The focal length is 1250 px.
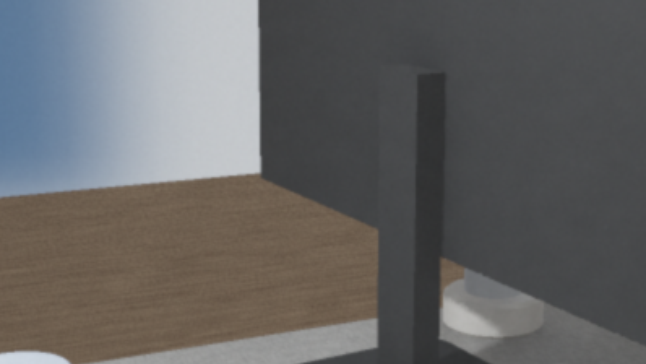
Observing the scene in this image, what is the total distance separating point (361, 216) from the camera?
1091 millimetres

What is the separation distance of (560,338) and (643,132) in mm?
456

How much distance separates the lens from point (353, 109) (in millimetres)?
1083

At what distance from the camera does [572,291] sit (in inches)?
33.23

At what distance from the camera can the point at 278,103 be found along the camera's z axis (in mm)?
1210

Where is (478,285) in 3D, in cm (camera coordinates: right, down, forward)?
(14.9, 9.9, 119.4)

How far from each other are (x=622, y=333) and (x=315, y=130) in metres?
0.426

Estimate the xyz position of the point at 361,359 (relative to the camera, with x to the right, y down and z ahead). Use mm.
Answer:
(34, 158, 1106)

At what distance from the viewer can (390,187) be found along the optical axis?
3.250ft

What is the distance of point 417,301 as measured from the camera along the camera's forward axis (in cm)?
98.0

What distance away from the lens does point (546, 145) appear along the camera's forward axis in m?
0.852

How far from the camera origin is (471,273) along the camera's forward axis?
119.9cm

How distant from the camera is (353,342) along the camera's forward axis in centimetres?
118.0

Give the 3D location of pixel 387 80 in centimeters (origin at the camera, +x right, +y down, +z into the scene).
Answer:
(5.0, -8.0, 97.7)
